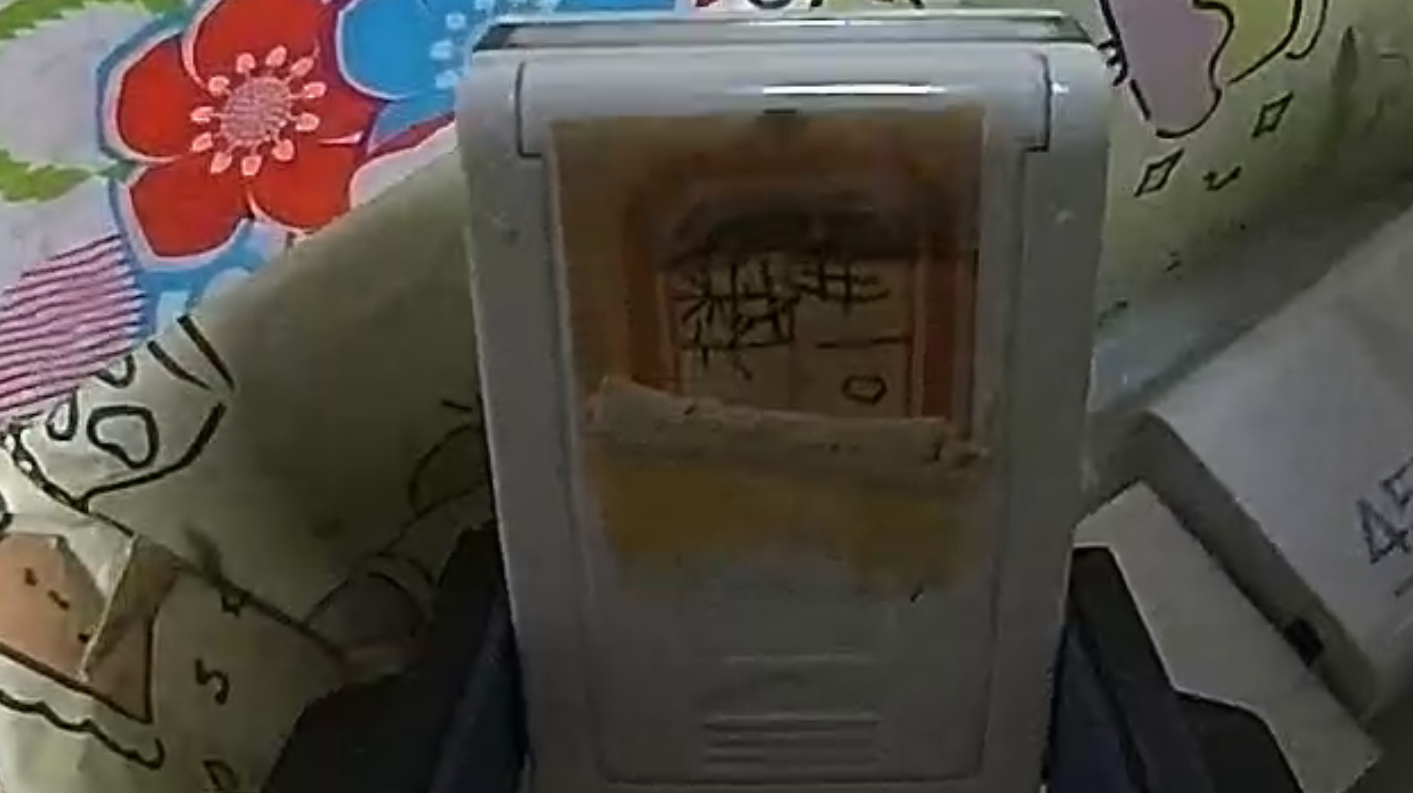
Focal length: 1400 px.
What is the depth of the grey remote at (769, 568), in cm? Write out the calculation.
Physical size ≈ 4.2 cm
Edges: (505, 575), (1068, 562)
Apparent size = √((1068 − 505)² + (575 − 562)²) = 563 px
Distance from the camera = focal length × physical size ÷ apparent size = 1400 × 4.2 ÷ 563 = 10.4 cm
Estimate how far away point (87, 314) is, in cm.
22.7
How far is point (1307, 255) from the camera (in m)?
0.179
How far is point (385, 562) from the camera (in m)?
0.129
